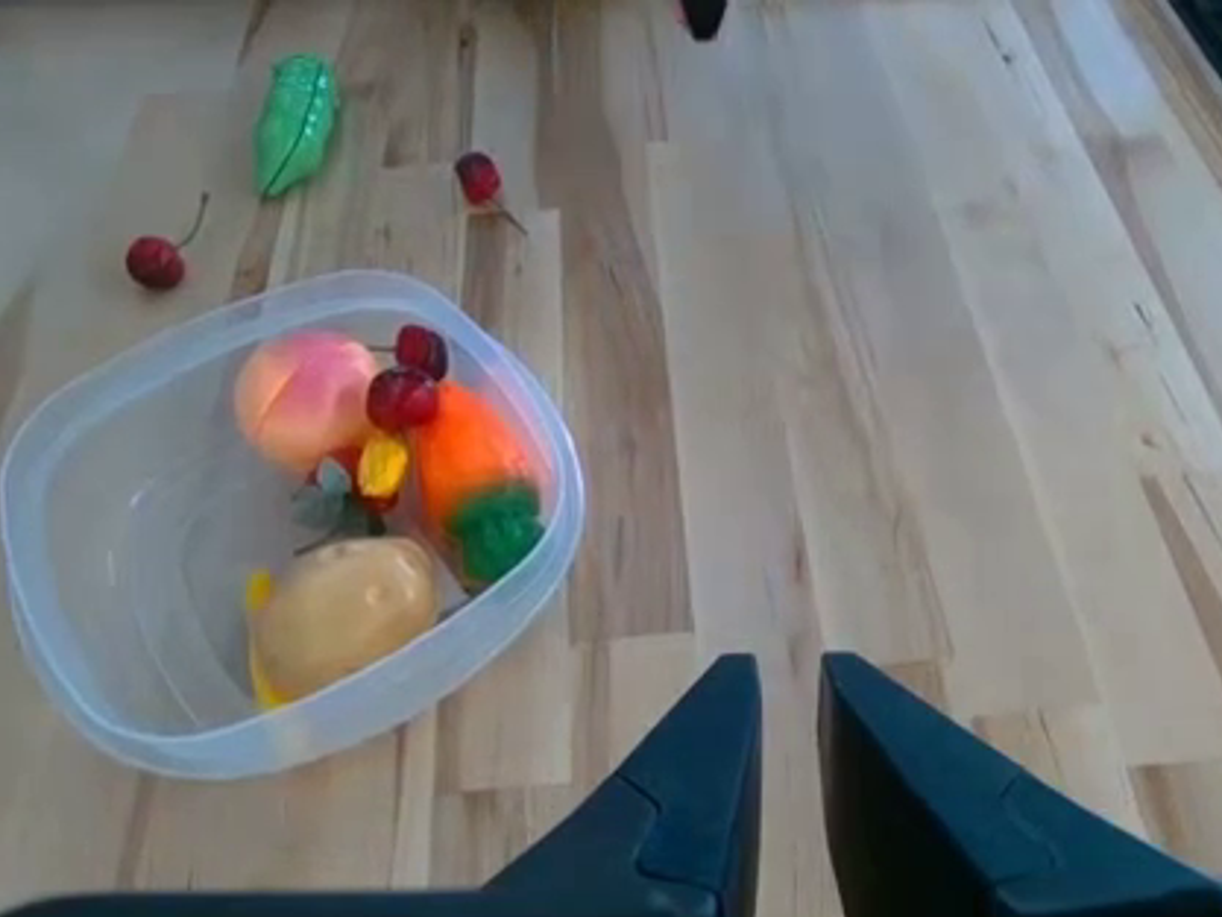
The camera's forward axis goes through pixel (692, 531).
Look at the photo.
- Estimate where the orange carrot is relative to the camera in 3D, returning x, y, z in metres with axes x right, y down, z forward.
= (-0.081, -0.027, 0.327)
